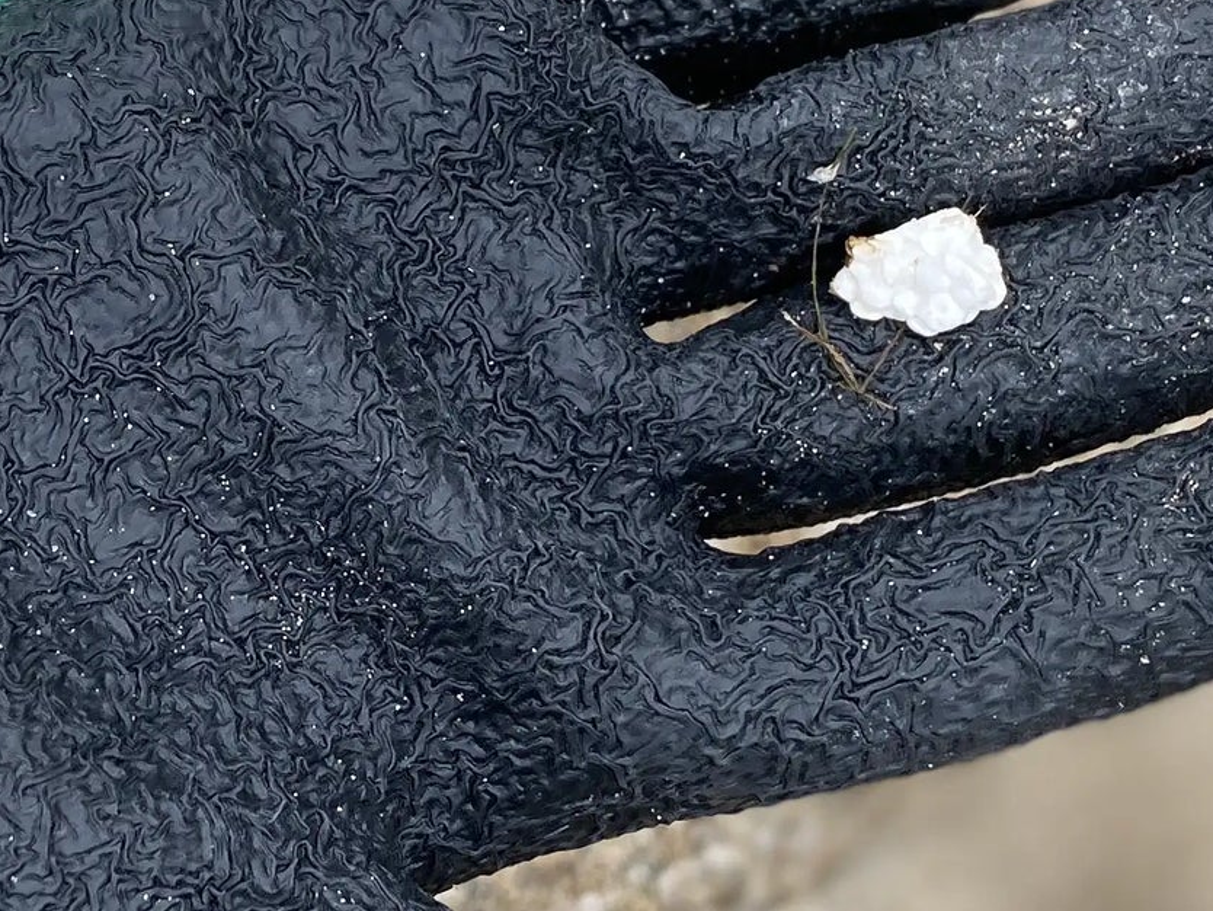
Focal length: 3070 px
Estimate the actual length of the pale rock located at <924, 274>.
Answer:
Around 1.5 cm long.
